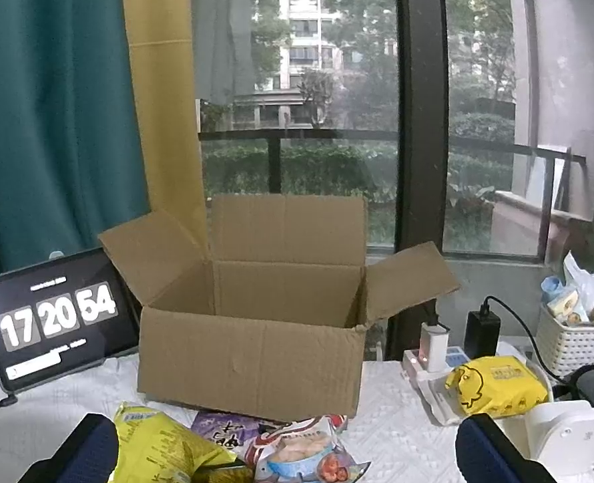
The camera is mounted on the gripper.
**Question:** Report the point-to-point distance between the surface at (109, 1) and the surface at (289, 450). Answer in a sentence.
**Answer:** The distance is about 58.5 cm.

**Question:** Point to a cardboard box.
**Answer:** (254, 357)

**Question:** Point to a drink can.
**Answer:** I don't see a drink can.

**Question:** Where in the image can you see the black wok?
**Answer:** The camera can't see the black wok from here.

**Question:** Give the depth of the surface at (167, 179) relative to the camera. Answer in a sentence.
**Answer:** I'd say 62.6 cm.

